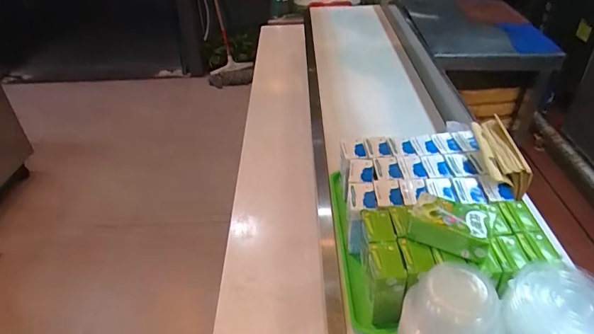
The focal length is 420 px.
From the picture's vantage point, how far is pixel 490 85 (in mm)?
1325

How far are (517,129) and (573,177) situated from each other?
0.580m

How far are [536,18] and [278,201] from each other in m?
2.072

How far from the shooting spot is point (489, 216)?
22.72 inches

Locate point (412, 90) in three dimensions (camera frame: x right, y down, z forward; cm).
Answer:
(37.4, -24.7, 136.2)

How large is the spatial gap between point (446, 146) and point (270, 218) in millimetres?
576

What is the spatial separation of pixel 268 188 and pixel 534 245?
69.3cm

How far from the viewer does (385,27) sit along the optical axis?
1.329 m

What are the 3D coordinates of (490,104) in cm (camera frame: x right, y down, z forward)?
(62.8, -20.4, 136.5)

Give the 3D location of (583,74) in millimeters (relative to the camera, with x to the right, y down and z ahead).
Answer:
(1406, -455, 2063)

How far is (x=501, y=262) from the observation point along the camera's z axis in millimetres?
570

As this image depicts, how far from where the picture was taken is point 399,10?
1.394m

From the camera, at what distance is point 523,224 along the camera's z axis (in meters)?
0.616

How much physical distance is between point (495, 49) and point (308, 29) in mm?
563

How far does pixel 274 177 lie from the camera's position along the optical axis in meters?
1.123

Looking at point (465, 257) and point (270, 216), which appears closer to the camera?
point (465, 257)

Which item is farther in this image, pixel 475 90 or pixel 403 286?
pixel 475 90

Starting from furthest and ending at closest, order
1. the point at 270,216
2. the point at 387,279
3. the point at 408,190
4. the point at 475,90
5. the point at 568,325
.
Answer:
the point at 475,90 > the point at 270,216 > the point at 408,190 > the point at 387,279 > the point at 568,325

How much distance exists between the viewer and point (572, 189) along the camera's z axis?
5.691 feet

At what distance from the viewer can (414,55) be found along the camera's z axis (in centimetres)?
126.5

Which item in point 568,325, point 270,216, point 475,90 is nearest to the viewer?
point 568,325

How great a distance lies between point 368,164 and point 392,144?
0.256 ft

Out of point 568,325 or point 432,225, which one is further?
point 432,225
